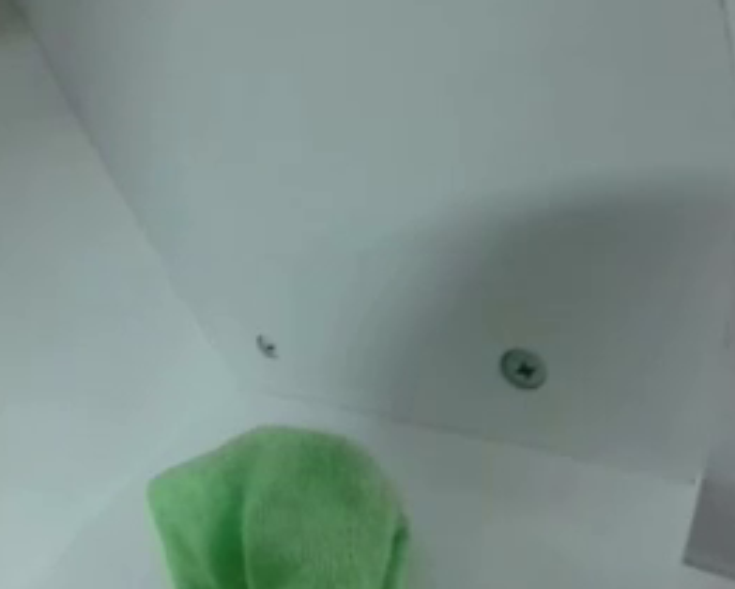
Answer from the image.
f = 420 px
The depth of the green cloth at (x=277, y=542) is 0.093 metres.
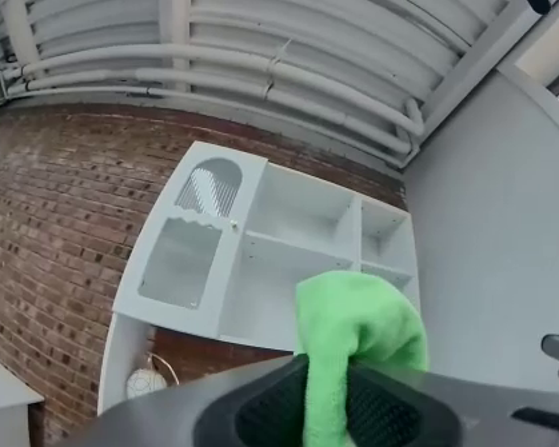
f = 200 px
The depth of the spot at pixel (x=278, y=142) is 1.399 metres.
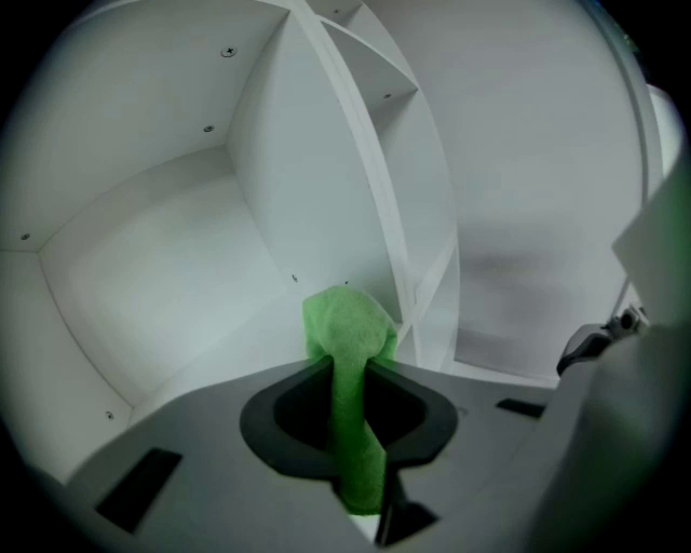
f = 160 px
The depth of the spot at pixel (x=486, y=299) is 0.615 metres.
